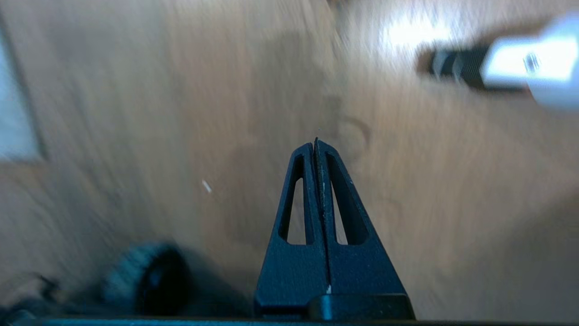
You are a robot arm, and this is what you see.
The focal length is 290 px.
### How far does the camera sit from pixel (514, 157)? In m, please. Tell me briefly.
Relative to the camera, pixel (514, 157) sits at a depth of 0.367 m.

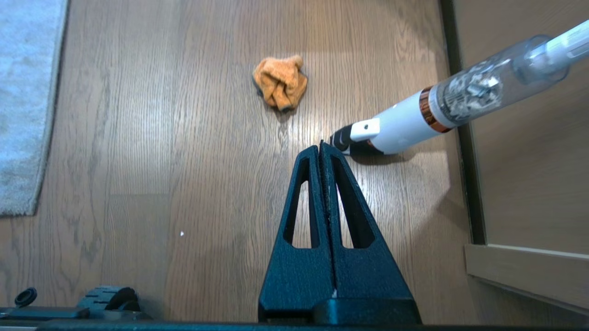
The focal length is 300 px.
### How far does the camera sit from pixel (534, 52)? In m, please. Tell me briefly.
Relative to the camera, pixel (534, 52) sits at a depth of 0.323 m.

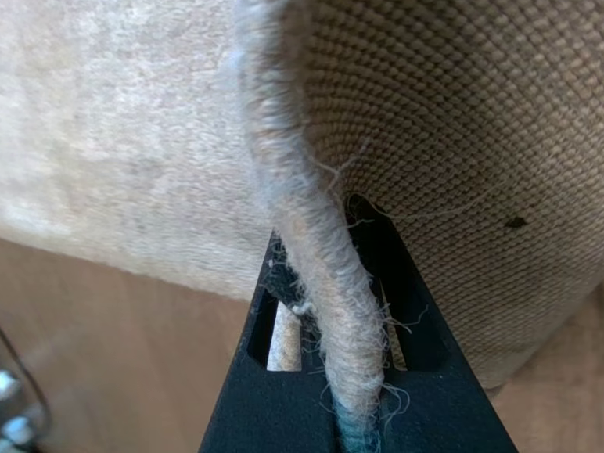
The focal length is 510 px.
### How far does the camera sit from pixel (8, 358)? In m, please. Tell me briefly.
Relative to the camera, pixel (8, 358) sits at a depth of 0.827 m.

